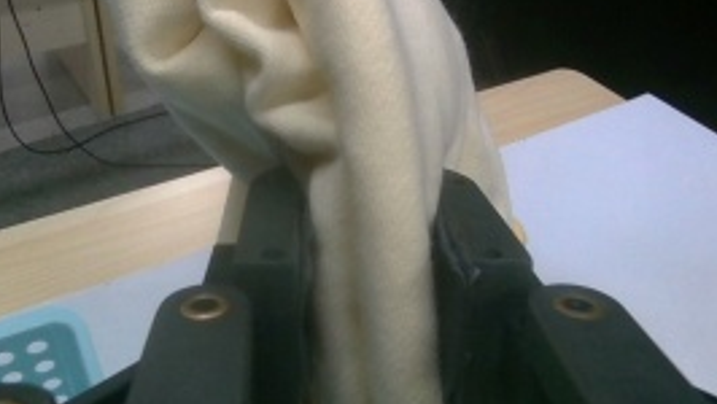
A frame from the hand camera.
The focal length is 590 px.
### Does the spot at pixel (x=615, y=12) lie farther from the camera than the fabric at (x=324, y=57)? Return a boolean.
true

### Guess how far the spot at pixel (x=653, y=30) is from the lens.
118.5 cm

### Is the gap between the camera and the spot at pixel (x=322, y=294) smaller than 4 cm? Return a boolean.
false

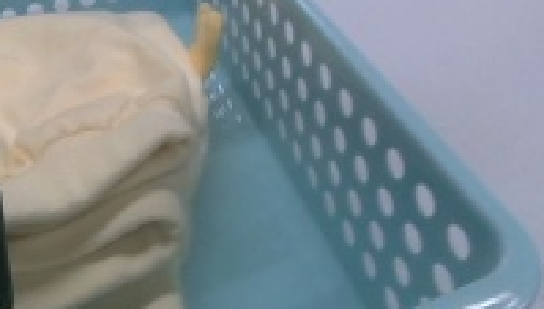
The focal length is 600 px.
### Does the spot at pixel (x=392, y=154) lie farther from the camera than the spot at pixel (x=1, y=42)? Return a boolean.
false

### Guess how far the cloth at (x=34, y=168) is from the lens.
17.6 cm

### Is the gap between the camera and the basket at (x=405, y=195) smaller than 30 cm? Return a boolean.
true

